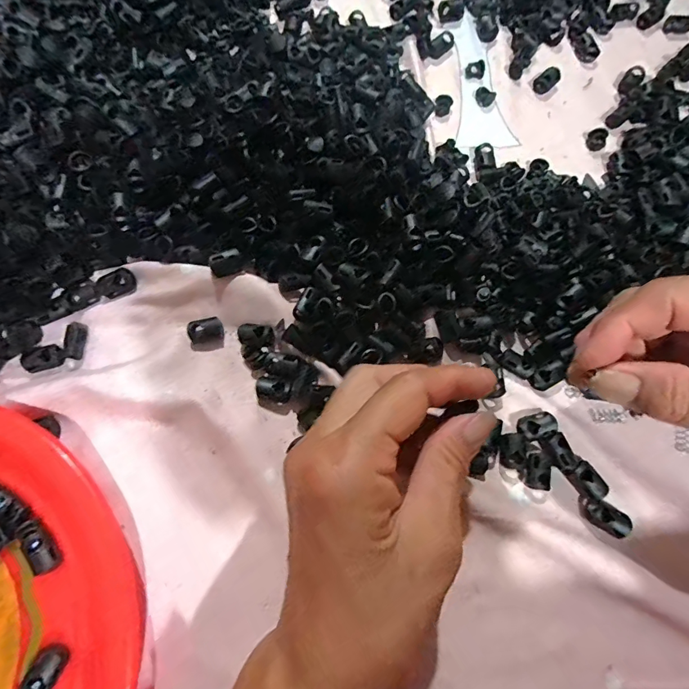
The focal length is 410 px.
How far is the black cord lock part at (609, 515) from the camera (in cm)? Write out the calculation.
Edges: (578, 498), (631, 533)
True span ~ 3.4 cm
Span in pixels = sqrt((631 - 578)**2 + (533 - 498)**2) = 64 px
Depth = focal length * true span / span in pixels = 410 * 3.4 / 64 = 21.8 cm
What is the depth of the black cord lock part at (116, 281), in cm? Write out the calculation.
Edges: (98, 294), (135, 276)
True span ~ 2.5 cm
Span in pixels = sqrt((135 - 98)**2 + (294 - 276)**2) = 41 px
Depth = focal length * true span / span in pixels = 410 * 2.5 / 41 = 25.0 cm
